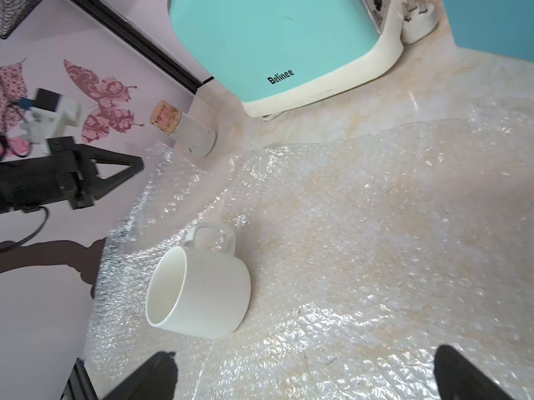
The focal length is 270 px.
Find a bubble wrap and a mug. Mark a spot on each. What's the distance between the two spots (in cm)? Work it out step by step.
Bubble wrap: at (386, 251), depth ≈ 24.1 cm
Mug: at (200, 292), depth ≈ 27.8 cm
Offset across the image ≈ 18.7 cm
Depth offset = 27.8 - 24.1 = 3.7 cm
Straight-line distance = √(offset across the image² + depth offset²) = √(18.7² + 3.7²) = 19.1 cm
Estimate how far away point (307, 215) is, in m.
0.32
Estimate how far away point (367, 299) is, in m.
0.24
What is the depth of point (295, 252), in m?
0.31
